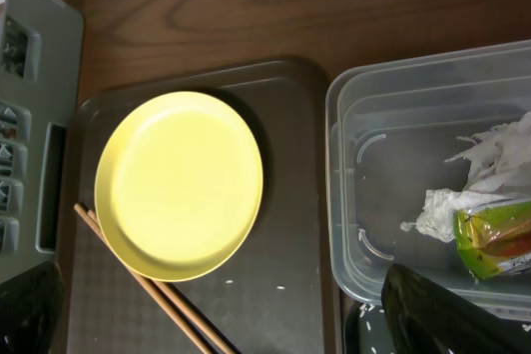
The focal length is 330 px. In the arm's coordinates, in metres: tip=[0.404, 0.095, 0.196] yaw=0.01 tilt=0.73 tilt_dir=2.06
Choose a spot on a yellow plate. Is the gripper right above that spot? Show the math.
Yellow plate: at (180, 177)
Where the gripper would land: (308, 258)
Gap right in the picture ≈ -0.125 m
Gap up in the picture ≈ 0.077 m
Picture right, in the arm's axes = (cos(yaw), sin(yaw)) = (cos(0.01), sin(0.01)) = (1.000, 0.010)
Picture up, in the arm's axes = (-sin(yaw), cos(yaw)) = (-0.010, 1.000)
Move = gap right × picture right + gap up × picture up = -0.125 × (1.000, 0.010) + 0.077 × (-0.010, 1.000) = (-0.126, 0.076) m
New position = tip + move = (0.404, 0.095) + (-0.126, 0.076) = (0.278, 0.171) m
Distance to move = √((-0.126)² + 0.076²) = 0.147 m
Lined up (within 0.02 m)? 0.147 ≥ 0.02, so no
